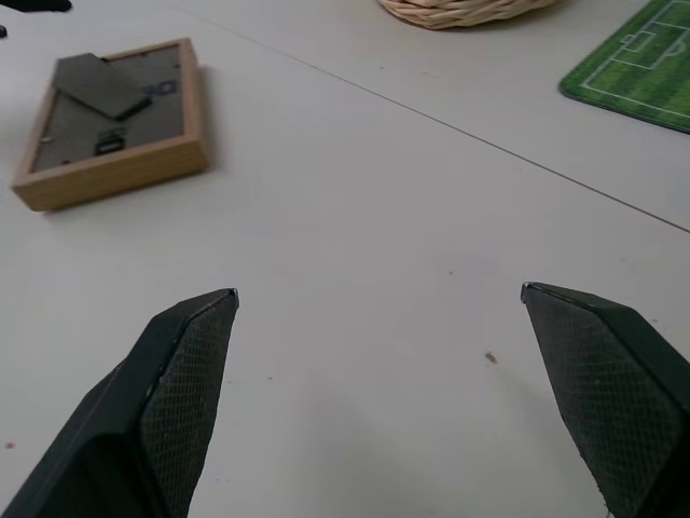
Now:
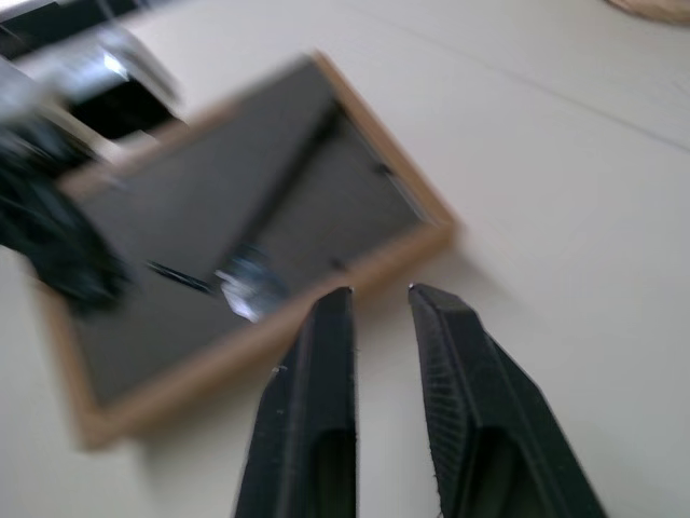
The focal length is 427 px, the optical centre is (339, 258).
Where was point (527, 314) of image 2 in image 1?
[294, 223]
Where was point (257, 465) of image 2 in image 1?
on the gripper
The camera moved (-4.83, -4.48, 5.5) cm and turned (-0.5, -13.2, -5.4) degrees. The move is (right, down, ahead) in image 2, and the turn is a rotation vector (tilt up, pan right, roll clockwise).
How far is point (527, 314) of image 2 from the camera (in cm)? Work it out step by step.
Match in image 1: (294, 223)
Lens distortion: small
Without the rotation = (294, 223) rotated by (0.5, 13.2, 5.4) degrees = (396, 220)
Shift in x = 396 − 527 = -131 px
Pixels from centre = 396 − 339 = 57 px
Depth = (focal length × move right − pixels from centre × move ahead) / shift = (427 × (-4.83) − 57 × 5.5) / (-131) = (-2062.41 − 313.5) / (-131) = -2375.91 / (-131) = 18.1 cm
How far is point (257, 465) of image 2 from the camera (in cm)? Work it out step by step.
Match in image 1: it moves with the camera, so can't triangulate
Depth by eye ≈ 5.8 cm
